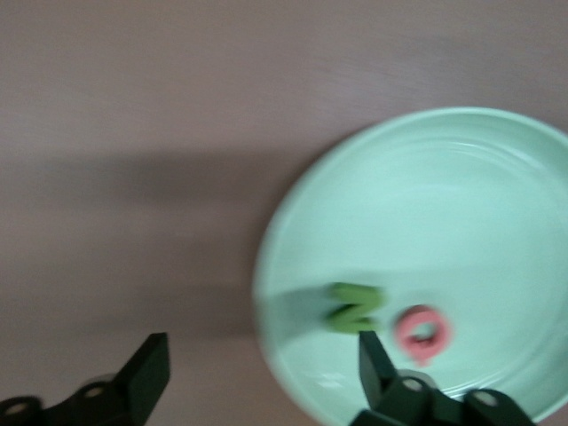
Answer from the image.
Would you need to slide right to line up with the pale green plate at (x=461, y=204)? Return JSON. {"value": true}
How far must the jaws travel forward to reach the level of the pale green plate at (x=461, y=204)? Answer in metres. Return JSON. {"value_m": 0.035}
